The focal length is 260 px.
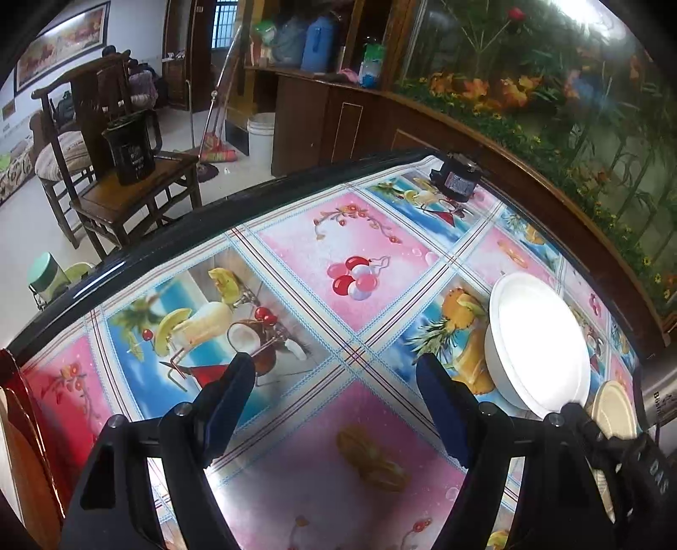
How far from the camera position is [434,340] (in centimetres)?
18.3

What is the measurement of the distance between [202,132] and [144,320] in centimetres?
264.3

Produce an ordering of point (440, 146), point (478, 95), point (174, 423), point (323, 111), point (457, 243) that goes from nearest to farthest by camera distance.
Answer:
point (174, 423), point (457, 243), point (478, 95), point (440, 146), point (323, 111)

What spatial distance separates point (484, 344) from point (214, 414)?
0.662ft

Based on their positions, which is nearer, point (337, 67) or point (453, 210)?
point (453, 210)

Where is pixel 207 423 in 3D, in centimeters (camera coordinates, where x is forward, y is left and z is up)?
(6.6, 4.0, -4.2)

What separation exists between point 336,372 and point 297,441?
1.96 inches

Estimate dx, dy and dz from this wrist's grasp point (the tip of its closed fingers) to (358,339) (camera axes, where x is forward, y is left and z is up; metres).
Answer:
(0.044, -0.016, -0.001)

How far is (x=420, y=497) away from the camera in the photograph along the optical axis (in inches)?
4.43

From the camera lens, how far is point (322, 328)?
0.572 feet

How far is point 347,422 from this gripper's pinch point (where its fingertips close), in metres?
0.047

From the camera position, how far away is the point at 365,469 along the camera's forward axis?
12.2 cm

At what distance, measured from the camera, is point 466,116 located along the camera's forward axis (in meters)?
0.813

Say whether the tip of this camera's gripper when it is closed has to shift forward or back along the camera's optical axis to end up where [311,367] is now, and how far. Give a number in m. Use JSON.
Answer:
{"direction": "forward", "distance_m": 0.026}

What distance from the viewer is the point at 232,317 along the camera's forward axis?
0.547 feet

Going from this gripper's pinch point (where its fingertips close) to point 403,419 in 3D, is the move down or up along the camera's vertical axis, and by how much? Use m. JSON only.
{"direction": "down", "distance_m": 0.048}

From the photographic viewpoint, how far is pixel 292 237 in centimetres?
22.3

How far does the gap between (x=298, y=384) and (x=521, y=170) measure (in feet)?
3.533

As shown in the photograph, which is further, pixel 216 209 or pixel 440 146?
pixel 440 146

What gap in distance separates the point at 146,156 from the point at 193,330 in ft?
2.883

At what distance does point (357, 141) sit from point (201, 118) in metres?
2.315

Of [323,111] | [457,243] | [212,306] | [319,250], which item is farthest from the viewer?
[323,111]

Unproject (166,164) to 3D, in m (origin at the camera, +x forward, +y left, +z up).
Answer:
(0.731, 0.621, 0.446)

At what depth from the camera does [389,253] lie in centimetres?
23.2

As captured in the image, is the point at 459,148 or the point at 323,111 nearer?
the point at 459,148

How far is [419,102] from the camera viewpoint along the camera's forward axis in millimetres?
906

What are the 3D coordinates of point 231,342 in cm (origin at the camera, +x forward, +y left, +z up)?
(15.6, 6.7, -3.6)
